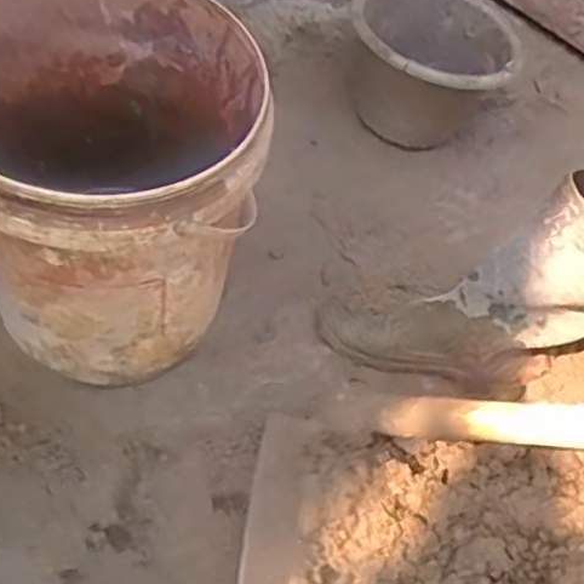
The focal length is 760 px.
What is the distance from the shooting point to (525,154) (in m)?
1.197

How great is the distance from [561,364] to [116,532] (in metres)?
0.541

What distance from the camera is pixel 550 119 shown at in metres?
1.243

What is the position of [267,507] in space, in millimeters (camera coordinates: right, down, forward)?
(-25, 215, 755)

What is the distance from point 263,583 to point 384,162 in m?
0.663

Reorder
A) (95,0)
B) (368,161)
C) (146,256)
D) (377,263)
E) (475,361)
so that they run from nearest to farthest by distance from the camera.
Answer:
(146,256)
(95,0)
(475,361)
(377,263)
(368,161)

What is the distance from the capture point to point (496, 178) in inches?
45.70

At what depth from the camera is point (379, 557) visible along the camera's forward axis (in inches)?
31.03

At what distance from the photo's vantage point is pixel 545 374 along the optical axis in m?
0.887

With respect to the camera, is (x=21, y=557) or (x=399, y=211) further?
(x=399, y=211)

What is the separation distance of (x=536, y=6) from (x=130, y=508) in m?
1.055

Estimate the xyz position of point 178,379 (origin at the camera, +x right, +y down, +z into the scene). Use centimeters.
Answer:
(-13.5, 10.5, 90.4)

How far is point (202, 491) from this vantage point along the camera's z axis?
2.783 feet

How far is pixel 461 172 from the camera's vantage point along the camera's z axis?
1165 mm

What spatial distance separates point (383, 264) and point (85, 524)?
50.2cm

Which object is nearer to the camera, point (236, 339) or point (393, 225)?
point (236, 339)

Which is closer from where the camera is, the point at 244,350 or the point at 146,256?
the point at 146,256

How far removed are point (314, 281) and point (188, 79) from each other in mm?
318

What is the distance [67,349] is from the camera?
2.670 ft

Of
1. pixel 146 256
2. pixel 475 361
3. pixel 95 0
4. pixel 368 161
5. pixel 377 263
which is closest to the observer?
pixel 146 256

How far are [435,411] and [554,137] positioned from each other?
0.669 metres

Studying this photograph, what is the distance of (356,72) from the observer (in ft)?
4.022

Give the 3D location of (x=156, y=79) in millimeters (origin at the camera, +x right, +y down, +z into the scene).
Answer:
(-151, -237, 845)
